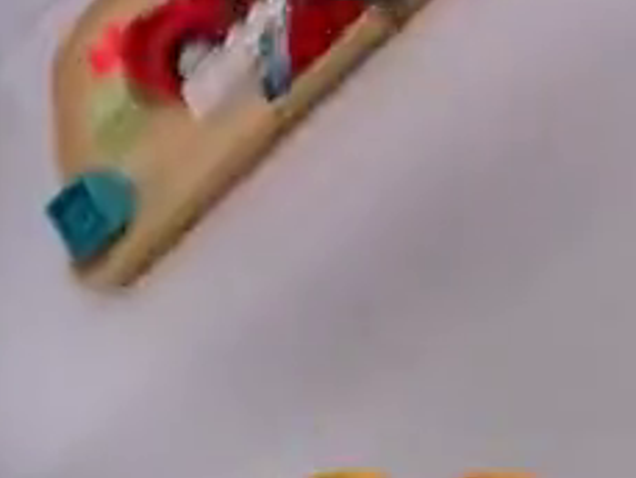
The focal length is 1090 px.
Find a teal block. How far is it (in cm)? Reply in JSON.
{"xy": [90, 215], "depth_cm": 50.6}
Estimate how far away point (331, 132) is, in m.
0.46
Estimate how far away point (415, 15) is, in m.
0.47
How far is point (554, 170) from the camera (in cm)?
36.2
